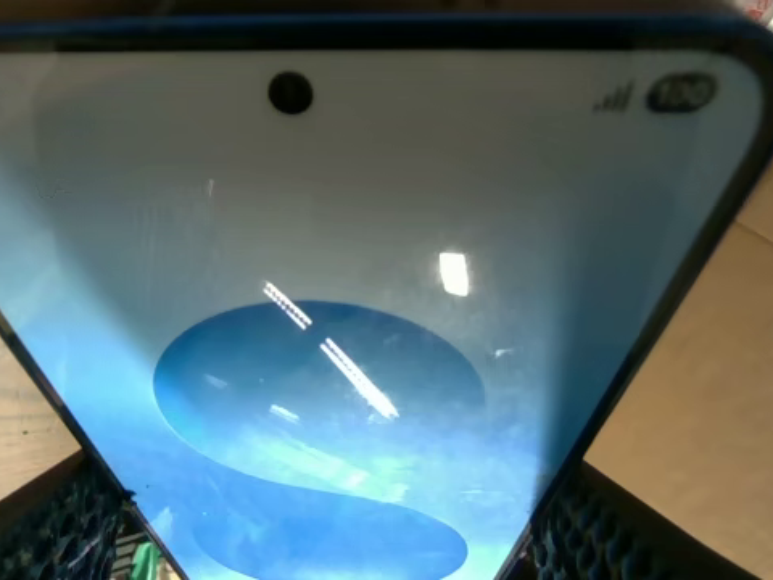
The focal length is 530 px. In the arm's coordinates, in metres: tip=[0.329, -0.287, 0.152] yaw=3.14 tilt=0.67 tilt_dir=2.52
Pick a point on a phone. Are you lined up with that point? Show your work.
Phone: at (324, 236)
Where the gripper would land if lowered vertically: (328, 475)
Offset right in the image: about 0.001 m
Offset up in the image: about 0.055 m
Image right, in the arm's axes = (cos(yaw), sin(yaw)) = (cos(3.14), sin(3.14)) = (-1.000, 0.002)
Image up, in the arm's axes = (-sin(yaw), cos(yaw)) = (-0.002, -1.000)
Move = offset right * image right + offset up * image up = 0.001 * (-1.000, 0.002) + 0.055 * (-0.002, -1.000) = (-0.001, -0.055) m
Goal = tip + move = (0.329, -0.287) + (-0.001, -0.055) = (0.328, -0.342) m
Distance to move = sqrt((-0.001)^2 + (-0.055)^2) = 0.055 m
Lined up (within 0.02 m)? 0.055 >= 0.02, so no
